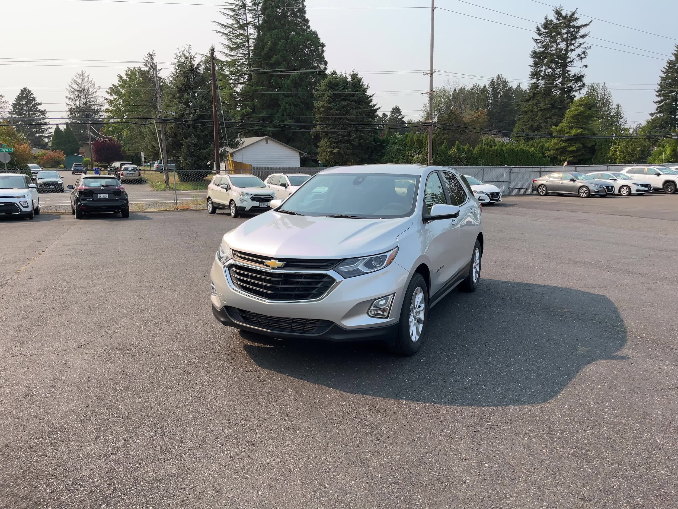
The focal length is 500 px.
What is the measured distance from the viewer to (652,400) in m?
3.87

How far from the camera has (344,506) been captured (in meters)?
2.65

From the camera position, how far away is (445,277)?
566 centimetres

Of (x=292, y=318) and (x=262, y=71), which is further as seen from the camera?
(x=262, y=71)

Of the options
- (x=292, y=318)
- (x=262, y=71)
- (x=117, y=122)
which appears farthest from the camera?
(x=262, y=71)

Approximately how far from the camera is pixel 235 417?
3.60 m

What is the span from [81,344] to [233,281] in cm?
190

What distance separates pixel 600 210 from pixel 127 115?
7607 cm

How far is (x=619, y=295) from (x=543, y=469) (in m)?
5.03

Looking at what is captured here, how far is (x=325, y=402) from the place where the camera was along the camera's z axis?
3820 mm

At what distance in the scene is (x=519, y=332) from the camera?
18.0ft

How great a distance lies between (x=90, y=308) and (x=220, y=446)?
13.2ft

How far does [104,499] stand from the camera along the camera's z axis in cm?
270

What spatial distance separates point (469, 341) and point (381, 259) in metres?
1.59

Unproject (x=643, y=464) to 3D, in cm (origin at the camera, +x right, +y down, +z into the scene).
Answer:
(183, 126, 301)

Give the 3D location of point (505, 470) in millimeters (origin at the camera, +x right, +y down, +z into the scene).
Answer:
(989, 1277, 2975)

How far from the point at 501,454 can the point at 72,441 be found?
276 cm

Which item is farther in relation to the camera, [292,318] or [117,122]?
[117,122]

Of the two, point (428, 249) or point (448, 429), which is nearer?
point (448, 429)

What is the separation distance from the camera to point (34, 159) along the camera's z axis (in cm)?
6675

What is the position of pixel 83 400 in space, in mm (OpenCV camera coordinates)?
(-1966, 1121, 3865)

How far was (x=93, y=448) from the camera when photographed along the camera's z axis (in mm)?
3193

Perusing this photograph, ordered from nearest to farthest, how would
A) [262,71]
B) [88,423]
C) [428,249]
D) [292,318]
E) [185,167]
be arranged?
1. [88,423]
2. [292,318]
3. [428,249]
4. [185,167]
5. [262,71]
